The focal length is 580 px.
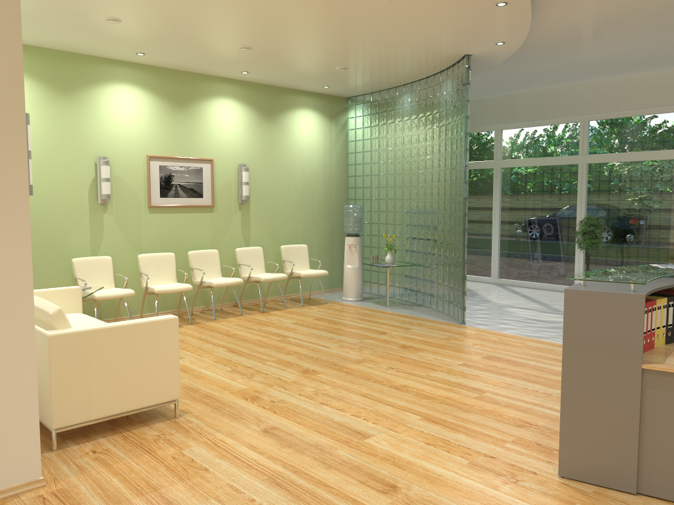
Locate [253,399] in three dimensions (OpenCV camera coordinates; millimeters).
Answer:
(-662, 1160, 4603)

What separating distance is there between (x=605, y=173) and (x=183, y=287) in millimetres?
6909

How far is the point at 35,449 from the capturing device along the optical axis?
3.16 metres

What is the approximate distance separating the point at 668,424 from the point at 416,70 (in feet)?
19.8

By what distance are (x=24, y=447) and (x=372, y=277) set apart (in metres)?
7.12

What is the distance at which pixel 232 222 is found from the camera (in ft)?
28.4

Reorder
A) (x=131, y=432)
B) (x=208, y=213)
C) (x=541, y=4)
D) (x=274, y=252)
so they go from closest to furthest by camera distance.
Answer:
(x=131, y=432)
(x=541, y=4)
(x=208, y=213)
(x=274, y=252)

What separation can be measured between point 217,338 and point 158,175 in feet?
8.35

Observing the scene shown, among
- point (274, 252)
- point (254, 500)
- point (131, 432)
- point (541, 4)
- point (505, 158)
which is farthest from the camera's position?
point (505, 158)

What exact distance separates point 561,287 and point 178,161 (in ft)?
22.1

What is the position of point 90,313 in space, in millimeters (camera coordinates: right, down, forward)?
(-3107, 776, 7356)

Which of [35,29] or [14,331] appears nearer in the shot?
[14,331]

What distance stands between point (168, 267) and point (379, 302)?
3215 mm

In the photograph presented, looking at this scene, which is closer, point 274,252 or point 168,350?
point 168,350

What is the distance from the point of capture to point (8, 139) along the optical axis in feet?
9.78

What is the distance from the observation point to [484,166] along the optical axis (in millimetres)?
11177

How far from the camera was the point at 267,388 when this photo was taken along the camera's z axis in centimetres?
486

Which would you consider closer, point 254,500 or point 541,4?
point 254,500

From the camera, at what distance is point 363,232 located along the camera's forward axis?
32.6 ft

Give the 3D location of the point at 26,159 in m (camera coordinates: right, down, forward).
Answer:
(-1.62, -0.49, 3.04)

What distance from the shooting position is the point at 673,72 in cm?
859

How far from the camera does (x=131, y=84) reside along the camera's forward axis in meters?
7.52

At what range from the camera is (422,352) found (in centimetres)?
604
